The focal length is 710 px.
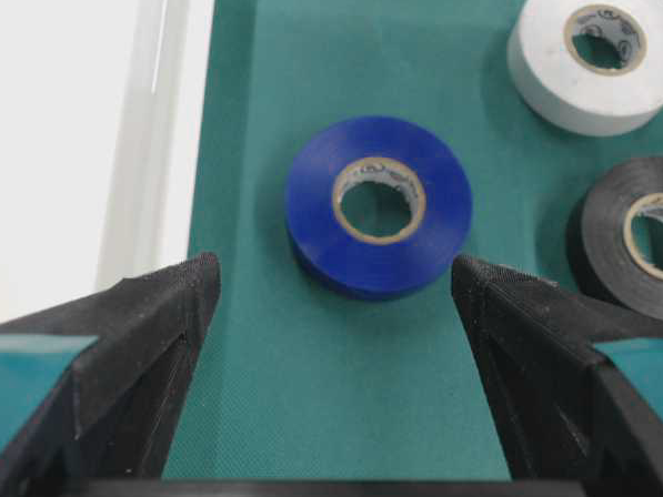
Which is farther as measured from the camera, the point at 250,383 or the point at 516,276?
the point at 250,383

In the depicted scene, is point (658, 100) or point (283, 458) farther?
point (658, 100)

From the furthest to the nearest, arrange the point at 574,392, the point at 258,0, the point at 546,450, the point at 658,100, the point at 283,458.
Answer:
the point at 258,0
the point at 658,100
the point at 283,458
the point at 546,450
the point at 574,392

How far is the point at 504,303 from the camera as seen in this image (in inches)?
5.00

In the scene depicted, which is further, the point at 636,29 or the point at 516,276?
the point at 636,29

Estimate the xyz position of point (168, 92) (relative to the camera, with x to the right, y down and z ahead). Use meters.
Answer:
(-0.063, -0.060, 0.270)

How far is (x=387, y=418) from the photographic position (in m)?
0.267

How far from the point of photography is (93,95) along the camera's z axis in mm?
298

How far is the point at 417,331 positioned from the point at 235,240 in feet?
0.264

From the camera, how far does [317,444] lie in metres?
0.261

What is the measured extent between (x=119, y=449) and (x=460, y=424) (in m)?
0.169

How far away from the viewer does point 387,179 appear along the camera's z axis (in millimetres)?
294

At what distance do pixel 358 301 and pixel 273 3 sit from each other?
0.144 meters

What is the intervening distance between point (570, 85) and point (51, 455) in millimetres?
268

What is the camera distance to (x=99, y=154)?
0.290 m

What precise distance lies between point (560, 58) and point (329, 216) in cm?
12.3

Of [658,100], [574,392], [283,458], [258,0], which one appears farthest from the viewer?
[258,0]

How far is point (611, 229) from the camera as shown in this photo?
279 millimetres

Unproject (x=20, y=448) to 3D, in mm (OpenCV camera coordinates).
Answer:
(-35, 22, 78)

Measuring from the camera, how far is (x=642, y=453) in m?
0.079

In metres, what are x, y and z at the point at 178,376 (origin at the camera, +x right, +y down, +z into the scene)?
(-0.031, 0.026, 0.142)

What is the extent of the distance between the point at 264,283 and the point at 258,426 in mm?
55

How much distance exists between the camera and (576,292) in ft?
0.948
